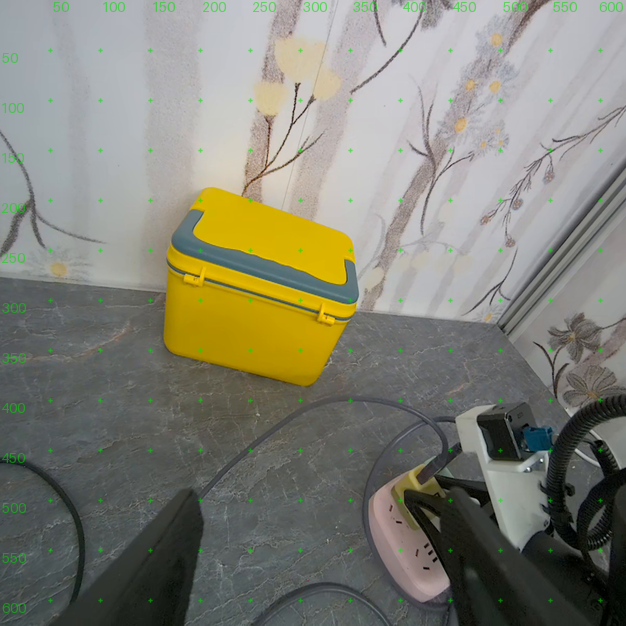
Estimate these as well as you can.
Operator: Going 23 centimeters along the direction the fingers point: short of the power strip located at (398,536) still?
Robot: No.
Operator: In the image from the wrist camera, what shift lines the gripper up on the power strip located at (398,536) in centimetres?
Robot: 7.9 centimeters to the right and 25.0 centimeters down.
